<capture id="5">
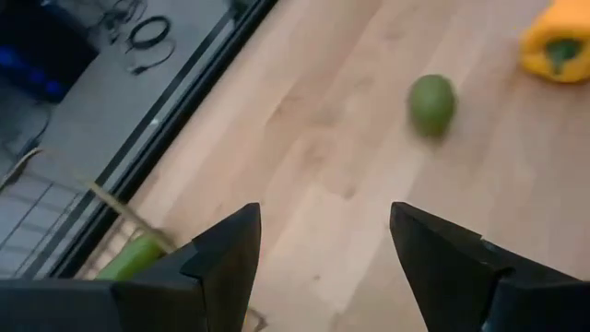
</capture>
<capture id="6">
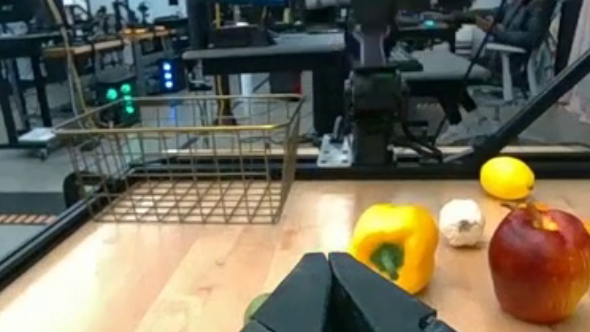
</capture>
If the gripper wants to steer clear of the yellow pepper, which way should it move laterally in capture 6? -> Left
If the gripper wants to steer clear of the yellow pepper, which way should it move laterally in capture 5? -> Left
